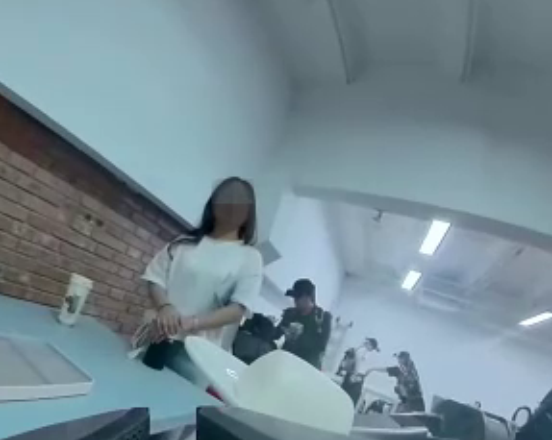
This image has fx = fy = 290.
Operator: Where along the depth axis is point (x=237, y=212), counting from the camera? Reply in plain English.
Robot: Point (x=237, y=212) lies at roughly 1.26 meters from the camera.
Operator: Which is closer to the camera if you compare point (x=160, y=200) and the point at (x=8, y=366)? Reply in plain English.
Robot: The nearer to the camera, of point (x=160, y=200) and the point at (x=8, y=366), is the point at (x=8, y=366).
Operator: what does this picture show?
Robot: a tilted shot of a room with several people in it, with a light blue table and a white chair near the camera.
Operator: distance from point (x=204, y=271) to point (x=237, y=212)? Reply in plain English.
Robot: The estimated distance from point (x=237, y=212) to point (x=204, y=271) is 0.30 meters.
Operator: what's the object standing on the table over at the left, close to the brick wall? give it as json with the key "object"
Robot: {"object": "cup"}
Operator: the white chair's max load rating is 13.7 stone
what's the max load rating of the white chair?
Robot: 13.7 stone
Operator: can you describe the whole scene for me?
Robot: it's a tilted view of a bright indoor room with white walls, a section of brick and ceiling lights. a person with long dark hair in a white t-shirt stands by a light blue table, behind a white chair. a few more people are further back, one of them in dark clothes and a black cap.
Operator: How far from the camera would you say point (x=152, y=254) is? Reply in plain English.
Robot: From the lens, point (x=152, y=254) is about 1.53 meters away.
